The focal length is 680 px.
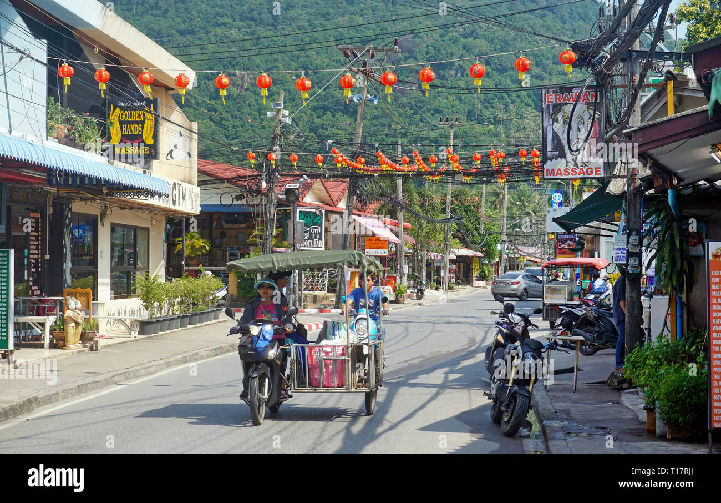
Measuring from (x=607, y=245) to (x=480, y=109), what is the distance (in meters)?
30.1

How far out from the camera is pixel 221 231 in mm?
33281

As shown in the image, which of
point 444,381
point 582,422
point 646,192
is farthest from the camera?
point 444,381

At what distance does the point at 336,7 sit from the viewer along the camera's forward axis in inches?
2322

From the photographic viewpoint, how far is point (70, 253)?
16297 mm

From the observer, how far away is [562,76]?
4659cm

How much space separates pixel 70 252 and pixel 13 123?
3506 mm

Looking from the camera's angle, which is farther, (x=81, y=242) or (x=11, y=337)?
(x=81, y=242)

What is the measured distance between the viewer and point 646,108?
14344mm

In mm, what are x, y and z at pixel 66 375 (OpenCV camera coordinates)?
(-4715, 1990, 10914)

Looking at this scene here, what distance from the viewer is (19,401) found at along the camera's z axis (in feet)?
28.5

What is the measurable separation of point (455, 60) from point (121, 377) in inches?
379

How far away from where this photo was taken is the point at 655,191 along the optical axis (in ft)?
27.6

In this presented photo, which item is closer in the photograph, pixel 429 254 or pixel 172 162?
pixel 172 162

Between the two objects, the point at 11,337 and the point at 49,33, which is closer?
the point at 11,337

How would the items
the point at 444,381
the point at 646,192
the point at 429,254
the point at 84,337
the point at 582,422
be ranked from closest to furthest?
the point at 582,422, the point at 646,192, the point at 444,381, the point at 84,337, the point at 429,254

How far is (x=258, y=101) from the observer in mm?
40562

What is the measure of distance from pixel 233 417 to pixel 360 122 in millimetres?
20399

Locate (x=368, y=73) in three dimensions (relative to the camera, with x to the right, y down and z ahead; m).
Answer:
(0.27, -5.95, 22.67)

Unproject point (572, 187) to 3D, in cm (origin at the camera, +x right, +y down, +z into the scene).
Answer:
(1409, -422, 4516)

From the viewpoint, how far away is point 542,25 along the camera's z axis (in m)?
60.3

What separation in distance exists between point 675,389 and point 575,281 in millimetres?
17736

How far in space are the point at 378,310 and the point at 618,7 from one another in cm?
694
